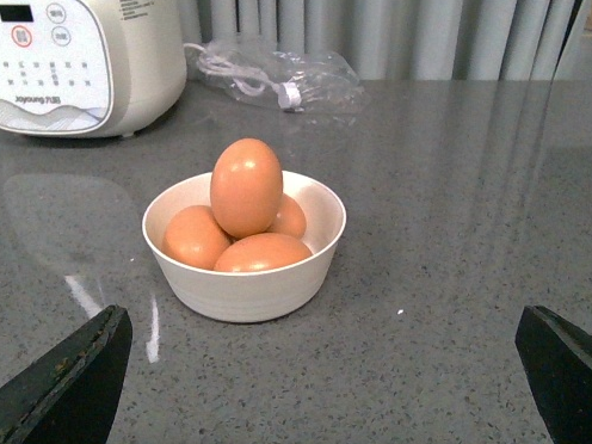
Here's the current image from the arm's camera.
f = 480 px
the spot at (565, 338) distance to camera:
88mm
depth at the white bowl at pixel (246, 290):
237mm
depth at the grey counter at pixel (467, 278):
302mm
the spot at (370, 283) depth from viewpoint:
297mm
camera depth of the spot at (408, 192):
401mm
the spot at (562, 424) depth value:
89mm
